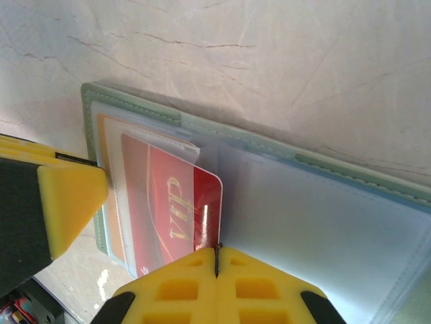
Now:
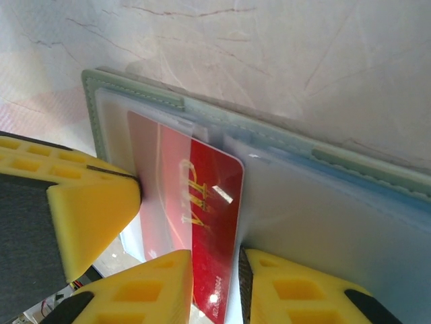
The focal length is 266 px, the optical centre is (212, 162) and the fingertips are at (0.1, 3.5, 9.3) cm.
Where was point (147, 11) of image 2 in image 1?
[157, 39]
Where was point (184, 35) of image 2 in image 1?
[191, 61]
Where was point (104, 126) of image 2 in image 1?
[96, 136]
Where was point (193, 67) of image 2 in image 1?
[197, 87]
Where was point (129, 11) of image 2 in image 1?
[139, 36]
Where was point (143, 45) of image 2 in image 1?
[150, 66]
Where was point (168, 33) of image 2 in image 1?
[176, 58]
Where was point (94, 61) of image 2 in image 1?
[93, 76]
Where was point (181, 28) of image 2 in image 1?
[189, 55]
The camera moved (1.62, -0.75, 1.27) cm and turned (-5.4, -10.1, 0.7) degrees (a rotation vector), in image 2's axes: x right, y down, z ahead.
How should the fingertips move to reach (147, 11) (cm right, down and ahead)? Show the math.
In image 1: (157, 39)
Lens distortion: small
Without the rotation = (157, 39) rotated by (5.4, 10.1, -0.7) degrees = (201, 11)
Parallax in x = 201 - 147 = 54 px
Pixels from centre = 201 - 212 = -11 px
Depth = (focal length * move right - pixels from centre * move ahead) / parallax = (266 * 1.62 - (-11) * 1.27) / 54 = (430.92 - (-13.97)) / 54 = 444.89 / 54 = 8.2 cm
Right of the camera = (x - centre x) * depth / focal length = (147 - 212) * 8.2 / 266 = -2.0 cm
Down from the camera = (y - centre y) * depth / focal length = (11 - 162) * 8.2 / 266 = -4.7 cm
From the fingertips = (right, down, depth) - fingertips = (-2.0, -4.7, 8.2) - (0.1, 3.5, 9.3) = (-2.1, -8.2, -1.1) cm
If I closed now, would that point be between the fingertips? no
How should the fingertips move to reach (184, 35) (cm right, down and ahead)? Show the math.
In image 1: (191, 61)
Lens distortion: small
Without the rotation = (191, 61) rotated by (5.4, 10.1, -0.7) degrees = (237, 31)
Parallax in x = 237 - 184 = 53 px
Pixels from centre = 237 - 212 = 25 px
Depth = (focal length * move right - pixels from centre * move ahead) / parallax = (266 * 1.62 - 25 * 1.27) / 53 = (430.92 - 31.75) / 53 = 399.17 / 53 = 7.5 cm
Right of the camera = (x - centre x) * depth / focal length = (184 - 212) * 7.5 / 266 = -0.8 cm
Down from the camera = (y - centre y) * depth / focal length = (35 - 162) * 7.5 / 266 = -3.6 cm
From the fingertips = (right, down, depth) - fingertips = (-0.8, -3.6, 7.5) - (0.1, 3.5, 9.3) = (-0.9, -7.1, -1.8) cm
If I closed now, would that point be between the fingertips? no
